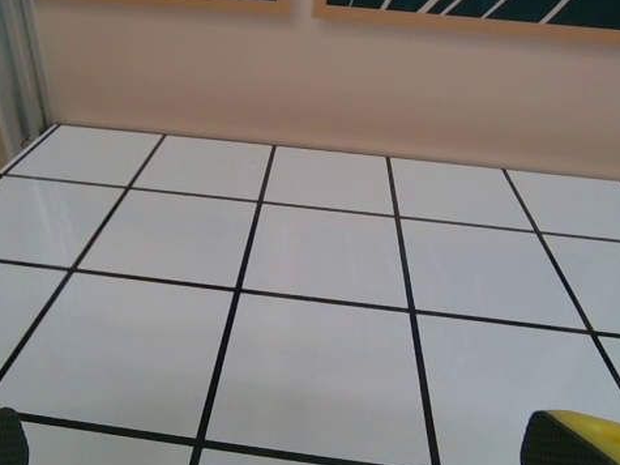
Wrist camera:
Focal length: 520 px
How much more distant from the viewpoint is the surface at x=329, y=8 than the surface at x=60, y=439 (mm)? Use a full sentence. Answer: The offset in depth of the surface at x=329, y=8 relative to the surface at x=60, y=439 is 226 mm.
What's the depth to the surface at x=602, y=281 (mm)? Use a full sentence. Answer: Measured from the camera, the surface at x=602, y=281 is 339 mm away.
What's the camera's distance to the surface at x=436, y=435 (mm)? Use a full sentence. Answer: The picture puts the surface at x=436, y=435 at a depth of 230 mm.
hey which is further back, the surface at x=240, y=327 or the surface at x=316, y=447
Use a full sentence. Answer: Of the two, the surface at x=240, y=327 and the surface at x=316, y=447, the farther is the surface at x=240, y=327.
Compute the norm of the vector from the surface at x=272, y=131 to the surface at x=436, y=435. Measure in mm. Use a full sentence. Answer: The estimated distance from the surface at x=436, y=435 to the surface at x=272, y=131 is 330 mm.
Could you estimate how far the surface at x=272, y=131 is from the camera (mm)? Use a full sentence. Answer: The estimated depth of the surface at x=272, y=131 from the camera is 487 mm.
